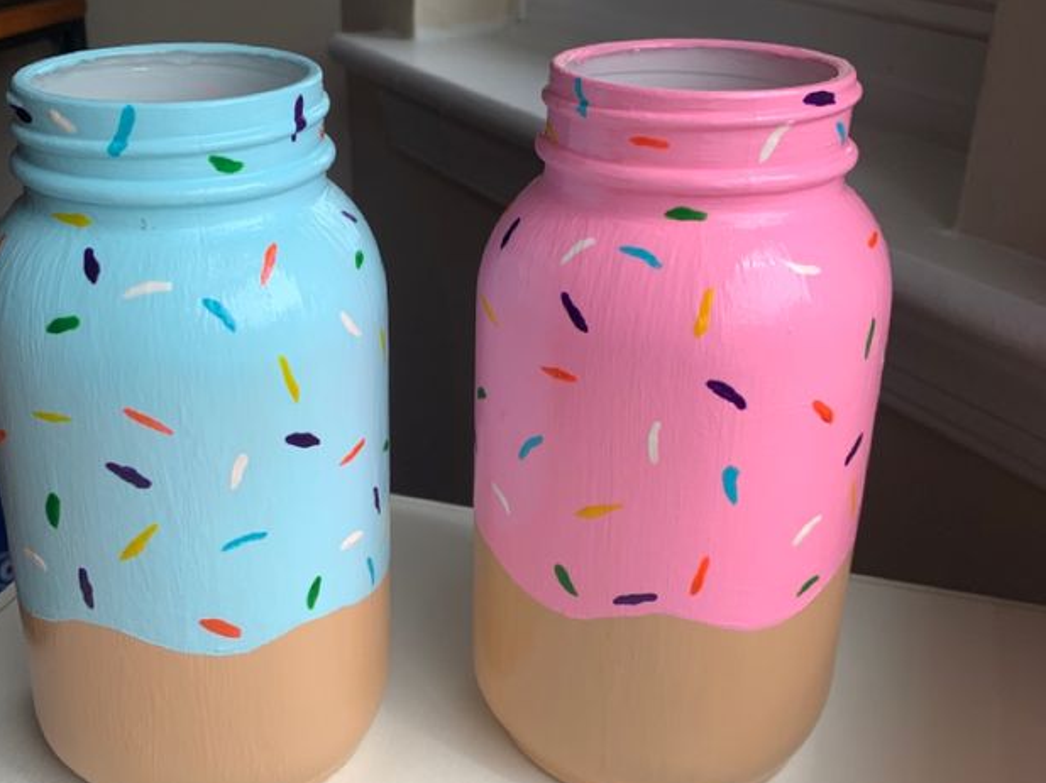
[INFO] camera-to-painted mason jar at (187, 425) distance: 37.2 cm
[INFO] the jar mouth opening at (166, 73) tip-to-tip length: 7.3 cm
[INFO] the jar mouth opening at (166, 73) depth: 41.8 cm
